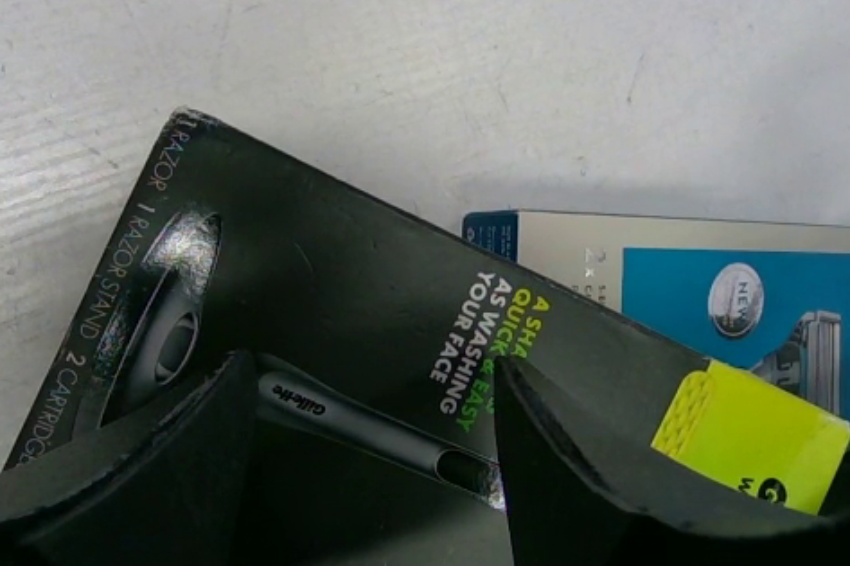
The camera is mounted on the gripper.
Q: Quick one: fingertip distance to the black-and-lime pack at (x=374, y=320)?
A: Around 11 mm.
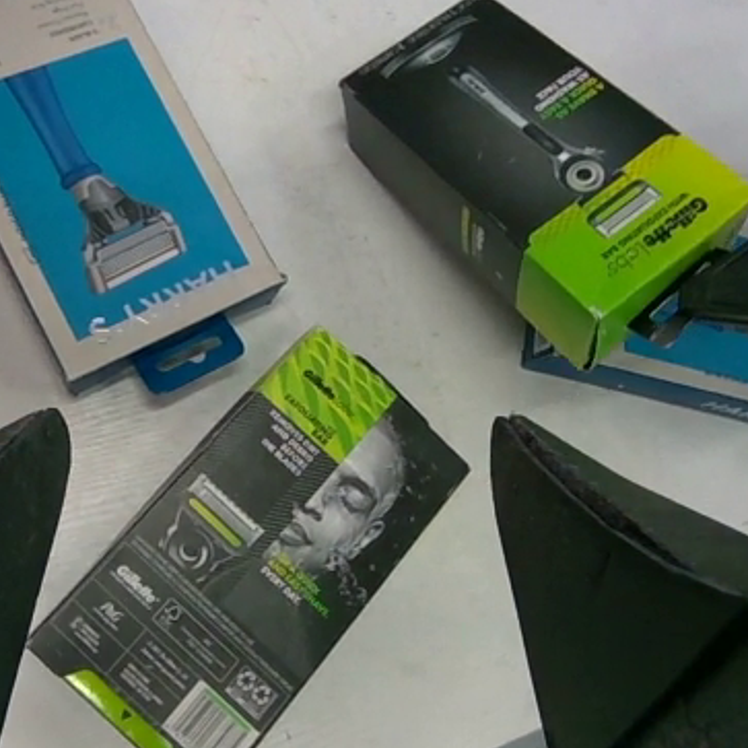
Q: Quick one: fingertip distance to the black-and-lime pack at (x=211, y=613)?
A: Around 203 mm.
